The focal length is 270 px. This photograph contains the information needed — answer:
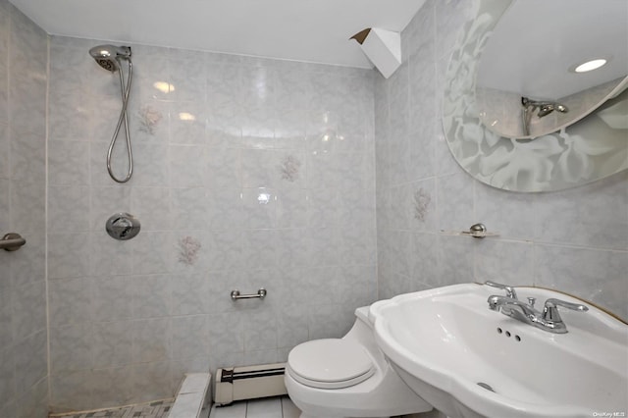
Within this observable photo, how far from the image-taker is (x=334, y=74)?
1.84 meters

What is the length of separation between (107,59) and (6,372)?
1.58 m

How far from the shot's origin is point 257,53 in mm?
1715

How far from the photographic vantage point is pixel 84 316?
5.01ft

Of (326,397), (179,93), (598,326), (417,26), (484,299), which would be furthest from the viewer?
(179,93)

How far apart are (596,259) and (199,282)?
1.73m

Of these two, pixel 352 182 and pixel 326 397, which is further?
pixel 352 182

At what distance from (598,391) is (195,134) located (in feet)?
6.25

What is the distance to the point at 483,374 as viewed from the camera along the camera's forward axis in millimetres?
775

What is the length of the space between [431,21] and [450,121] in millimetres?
520

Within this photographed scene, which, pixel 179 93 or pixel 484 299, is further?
pixel 179 93

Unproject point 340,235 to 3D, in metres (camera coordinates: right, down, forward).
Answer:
(0.17, 0.18, 1.81)

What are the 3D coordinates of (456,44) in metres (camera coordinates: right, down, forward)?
(0.59, -0.67, 1.11)

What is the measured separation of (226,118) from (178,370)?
5.09ft

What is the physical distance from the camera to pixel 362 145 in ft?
6.12

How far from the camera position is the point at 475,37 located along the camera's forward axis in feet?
3.34

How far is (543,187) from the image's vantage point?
2.64 feet

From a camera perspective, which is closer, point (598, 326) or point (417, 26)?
point (598, 326)

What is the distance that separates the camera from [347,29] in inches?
59.0

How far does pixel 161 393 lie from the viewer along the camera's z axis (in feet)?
5.20

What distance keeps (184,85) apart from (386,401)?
6.44 feet

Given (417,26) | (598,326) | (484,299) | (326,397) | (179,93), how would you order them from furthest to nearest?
(179,93)
(417,26)
(326,397)
(484,299)
(598,326)

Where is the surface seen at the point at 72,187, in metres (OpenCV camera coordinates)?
(-1.36, -0.12, 1.52)
